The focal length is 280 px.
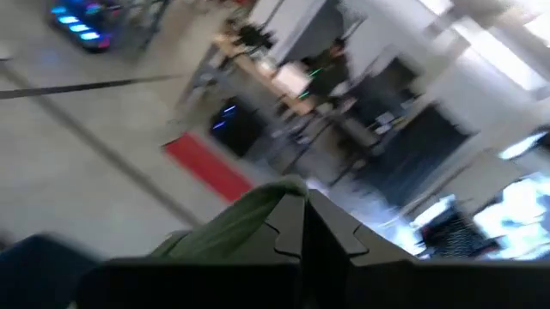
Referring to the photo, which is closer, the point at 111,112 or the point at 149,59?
the point at 111,112

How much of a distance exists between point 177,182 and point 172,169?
0.447ft

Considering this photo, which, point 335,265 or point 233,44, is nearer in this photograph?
point 335,265

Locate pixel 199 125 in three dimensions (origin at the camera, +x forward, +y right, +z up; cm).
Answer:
(295.5, -79.6, 31.7)

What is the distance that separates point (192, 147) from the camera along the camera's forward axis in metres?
2.590

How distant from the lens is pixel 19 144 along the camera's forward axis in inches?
62.17

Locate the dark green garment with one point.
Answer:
(249, 218)

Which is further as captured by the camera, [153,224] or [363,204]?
[363,204]

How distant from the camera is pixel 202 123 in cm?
300.9

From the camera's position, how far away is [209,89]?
3.199 m

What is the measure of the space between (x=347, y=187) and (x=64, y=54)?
12.098ft

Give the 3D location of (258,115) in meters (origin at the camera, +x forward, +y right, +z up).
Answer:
(2.769, -0.162, 0.399)

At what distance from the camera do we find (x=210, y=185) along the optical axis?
234.4 centimetres

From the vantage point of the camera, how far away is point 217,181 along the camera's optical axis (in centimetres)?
244.1

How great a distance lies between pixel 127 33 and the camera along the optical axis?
2.974 metres

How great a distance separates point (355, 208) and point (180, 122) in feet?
8.261

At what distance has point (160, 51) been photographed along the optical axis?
364.6cm

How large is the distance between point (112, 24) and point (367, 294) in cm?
336.5
